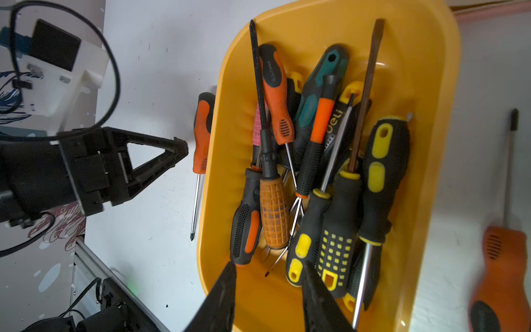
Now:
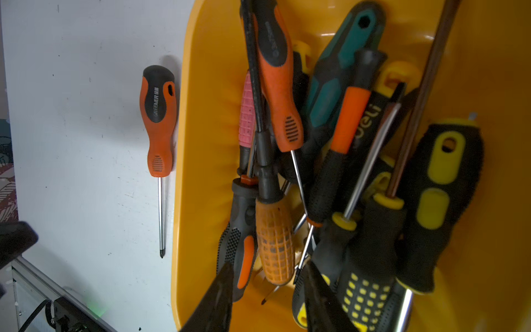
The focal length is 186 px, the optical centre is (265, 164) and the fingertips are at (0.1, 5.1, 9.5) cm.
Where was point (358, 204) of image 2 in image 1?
[330, 180]
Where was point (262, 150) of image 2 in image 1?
[264, 142]
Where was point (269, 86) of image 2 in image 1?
[270, 100]
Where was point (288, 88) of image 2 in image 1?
[282, 101]
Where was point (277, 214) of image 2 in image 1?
[274, 189]
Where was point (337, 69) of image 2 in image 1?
[315, 87]
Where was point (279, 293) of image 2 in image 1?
[279, 265]
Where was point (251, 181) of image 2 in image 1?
[259, 168]
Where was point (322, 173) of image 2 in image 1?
[305, 157]
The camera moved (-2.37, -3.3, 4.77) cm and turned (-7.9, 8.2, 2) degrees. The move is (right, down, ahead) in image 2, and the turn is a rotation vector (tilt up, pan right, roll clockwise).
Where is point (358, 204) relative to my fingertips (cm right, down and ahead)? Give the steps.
Same point in image 1: (330, 180)
Lens distortion: small
Without the rotation = (330, 180) rotated by (7.9, -8.2, -2) degrees = (301, 152)
Disparity in x = 301 - 358 = -57 px
Pixels from centre = 301 - 265 = 36 px
Depth = (focal length * move right - pixels from centre * move ahead) / disparity = (186 * (-2.37) - 36 * 4.77) / (-57) = (-440.82 - 171.72) / (-57) = -612.54 / (-57) = 10.7 cm
Right of the camera = (x - centre x) * depth / focal length = (358 - 265) * 10.7 / 186 = 5.3 cm
Down from the camera = (y - centre y) * depth / focal length = (204 - 164) * 10.7 / 186 = 2.3 cm
From the fingertips = (right, down, depth) - fingertips = (5.3, 2.3, 10.7) - (0.1, 5.1, 9.5) = (5.2, -2.8, 1.2) cm
Would closing now pinch that exact spot? no
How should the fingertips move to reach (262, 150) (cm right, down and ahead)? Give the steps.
Same point in image 1: (264, 142)
Lens distortion: small
Without the rotation = (264, 142) rotated by (7.9, -8.2, -2) degrees = (235, 115)
Disparity in y = 115 - 150 = -35 px
Pixels from centre = 115 - 164 = -49 px
Depth = (focal length * move down - pixels from centre * move ahead) / disparity = (186 * (-3.3) - (-49) * 4.77) / (-35) = (-613.8 - (-233.73)) / (-35) = -380.07 / (-35) = 10.9 cm
Right of the camera = (x - centre x) * depth / focal length = (262 - 265) * 10.9 / 186 = -0.2 cm
Down from the camera = (y - centre y) * depth / focal length = (150 - 164) * 10.9 / 186 = -0.8 cm
From the fingertips = (right, down, depth) - fingertips = (-0.2, -0.8, 10.9) - (0.1, 5.1, 9.5) = (-0.3, -5.9, 1.4) cm
Would closing now pinch that exact spot? no
